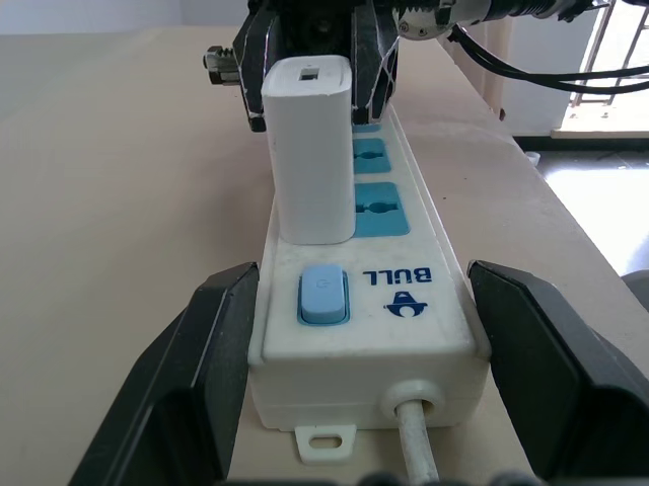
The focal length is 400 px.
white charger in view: Yes
